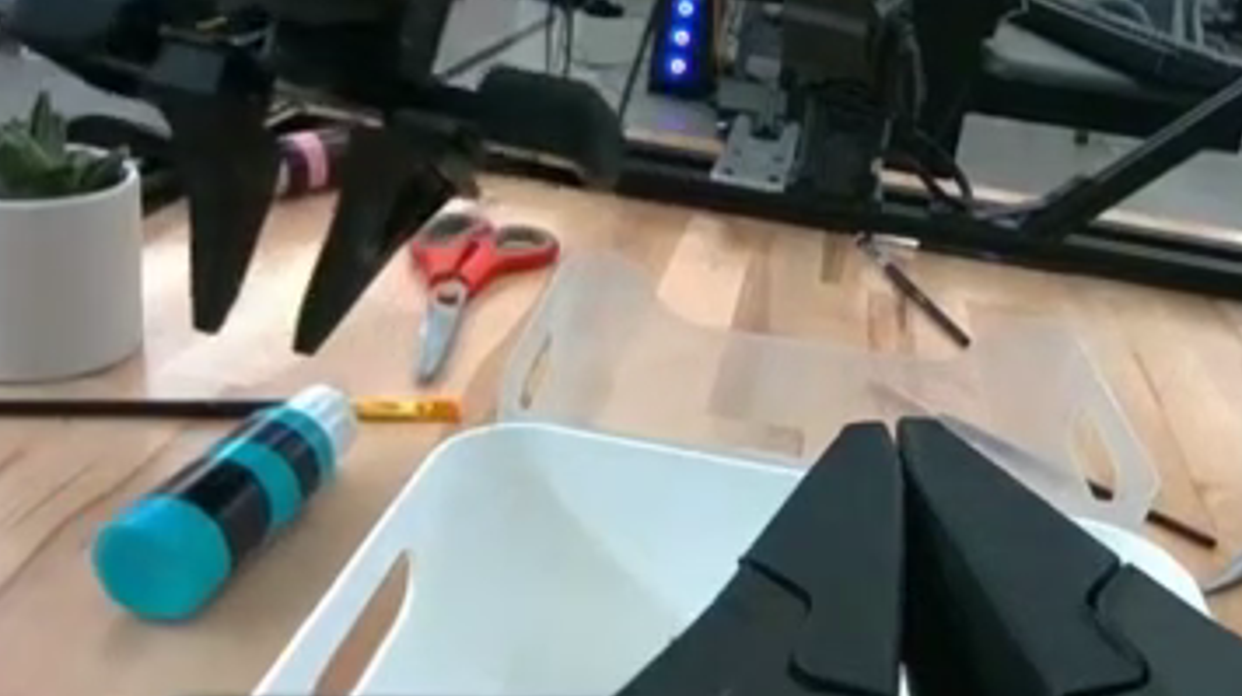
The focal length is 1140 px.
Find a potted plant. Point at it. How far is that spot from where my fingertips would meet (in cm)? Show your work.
Where the fingertips would meet: pixel (898, 466), depth ≈ 11.0 cm
Potted plant: pixel (26, 257), depth ≈ 41.3 cm
Ahead = object depth − fingertip depth = 41.3 − 11.0 = 30.3 cm
Right of the fingertips ≈ -29.2 cm
Down from the fingertips ≈ -2.3 cm
Total distance = √(ahead² + right² + down²) = √(30.3² + (-29.2)² + (-2.3)²) = 42.1 cm
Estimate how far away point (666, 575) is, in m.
0.326
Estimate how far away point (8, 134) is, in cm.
42.4
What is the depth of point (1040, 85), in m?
1.145
